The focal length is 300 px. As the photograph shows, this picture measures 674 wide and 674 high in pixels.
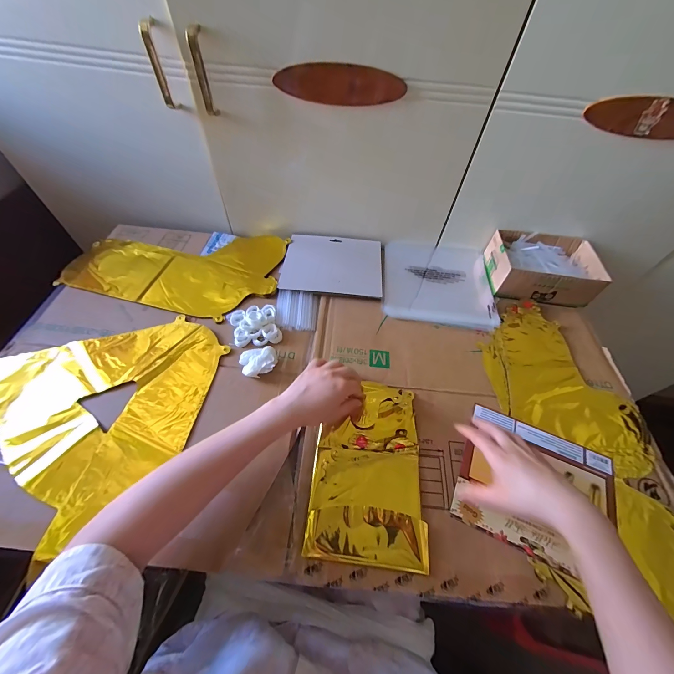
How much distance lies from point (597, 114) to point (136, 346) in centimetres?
79.1

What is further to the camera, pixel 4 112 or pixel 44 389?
pixel 4 112

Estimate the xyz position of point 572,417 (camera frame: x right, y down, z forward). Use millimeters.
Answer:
(354, 122, 448)

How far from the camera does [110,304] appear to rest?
52.9 centimetres

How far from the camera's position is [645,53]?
0.519 m

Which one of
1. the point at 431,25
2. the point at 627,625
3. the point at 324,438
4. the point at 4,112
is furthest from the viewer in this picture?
the point at 4,112

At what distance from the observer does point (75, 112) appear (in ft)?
2.406

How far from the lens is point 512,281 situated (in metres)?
0.558

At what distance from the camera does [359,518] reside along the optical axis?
14.31 inches

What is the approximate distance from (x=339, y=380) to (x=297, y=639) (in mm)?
345

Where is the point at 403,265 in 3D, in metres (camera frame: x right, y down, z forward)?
(0.141, -0.150, 0.628)

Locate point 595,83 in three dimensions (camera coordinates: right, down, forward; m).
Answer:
(0.496, -0.487, 0.571)

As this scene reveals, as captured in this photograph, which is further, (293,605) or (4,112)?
(4,112)

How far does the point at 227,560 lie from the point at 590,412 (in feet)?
1.756

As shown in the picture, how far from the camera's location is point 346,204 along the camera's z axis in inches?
25.99

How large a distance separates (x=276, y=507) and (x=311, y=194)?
1.902 ft

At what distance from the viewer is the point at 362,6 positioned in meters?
0.532

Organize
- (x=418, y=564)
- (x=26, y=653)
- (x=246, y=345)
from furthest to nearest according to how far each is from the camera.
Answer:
(x=246, y=345) > (x=418, y=564) > (x=26, y=653)

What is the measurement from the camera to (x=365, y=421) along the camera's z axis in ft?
1.403

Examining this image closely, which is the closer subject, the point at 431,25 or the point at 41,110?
the point at 431,25

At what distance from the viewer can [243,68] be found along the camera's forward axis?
461 millimetres

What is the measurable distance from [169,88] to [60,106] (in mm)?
479

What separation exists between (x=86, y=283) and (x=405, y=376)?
2.024ft
